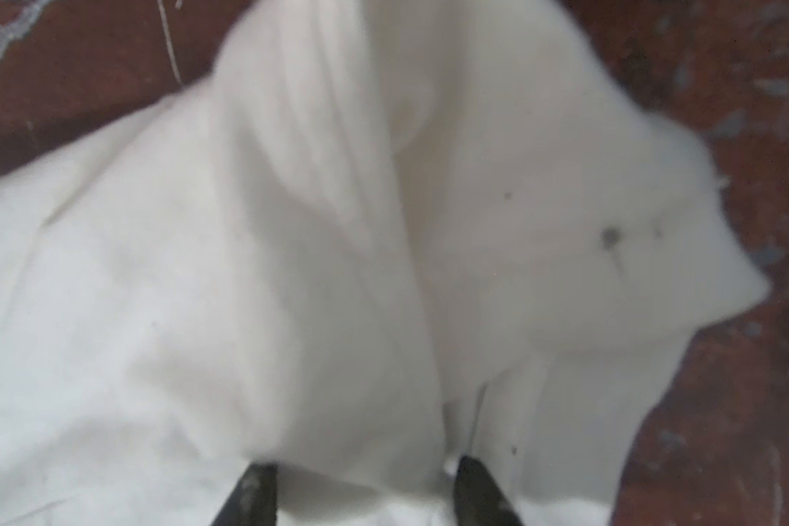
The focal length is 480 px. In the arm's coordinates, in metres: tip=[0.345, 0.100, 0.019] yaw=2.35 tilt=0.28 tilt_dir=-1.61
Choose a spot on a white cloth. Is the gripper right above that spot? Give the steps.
White cloth: at (109, 357)
Where the gripper would land: (364, 439)
Gap right in the picture ≈ -0.045 m
Gap up in the picture ≈ 0.024 m
Picture right, in the arm's axes = (cos(yaw), sin(yaw)) = (cos(2.35), sin(2.35)) = (-0.703, 0.711)
Picture up, in the arm's axes = (-sin(yaw), cos(yaw)) = (-0.711, -0.703)
Move = gap right × picture right + gap up × picture up = -0.045 × (-0.703, 0.711) + 0.024 × (-0.711, -0.703) = (0.015, -0.049) m
Target = tip + move = (0.345, 0.100) + (0.015, -0.049) = (0.360, 0.051) m
Length of the move = √(0.015² + (-0.049)²) = 0.051 m
Lined up (within 0.02 m)? 0.051 ≥ 0.02, so no
